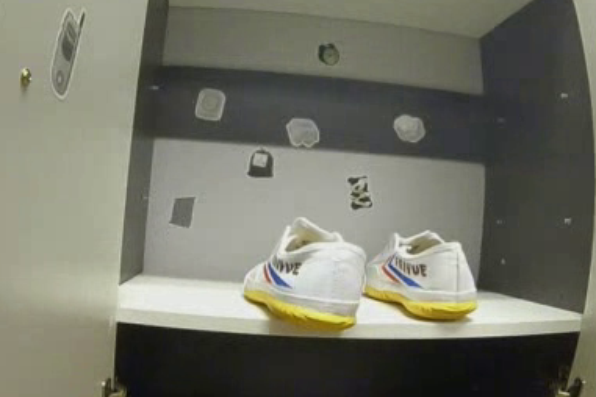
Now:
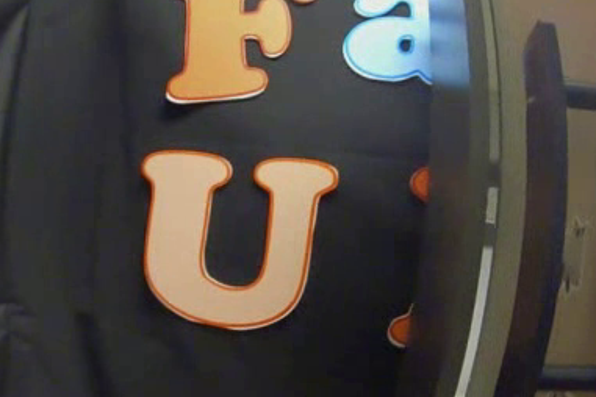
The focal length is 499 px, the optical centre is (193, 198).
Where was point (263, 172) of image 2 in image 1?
hidden
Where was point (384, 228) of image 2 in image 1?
hidden
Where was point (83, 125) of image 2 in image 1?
out of view
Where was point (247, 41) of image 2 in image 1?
out of view
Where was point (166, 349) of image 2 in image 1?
out of view
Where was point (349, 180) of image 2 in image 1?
hidden
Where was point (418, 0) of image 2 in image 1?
out of view
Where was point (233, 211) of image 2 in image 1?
out of view
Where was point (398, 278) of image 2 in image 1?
hidden
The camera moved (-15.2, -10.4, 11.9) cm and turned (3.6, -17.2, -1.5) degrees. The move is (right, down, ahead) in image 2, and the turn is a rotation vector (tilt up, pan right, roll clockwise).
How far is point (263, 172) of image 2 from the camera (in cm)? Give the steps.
In image 1: hidden, so can't triangulate
Depth ~ 78.5 cm
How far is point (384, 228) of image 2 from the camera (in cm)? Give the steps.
In image 1: hidden, so can't triangulate
Depth ~ 72.4 cm
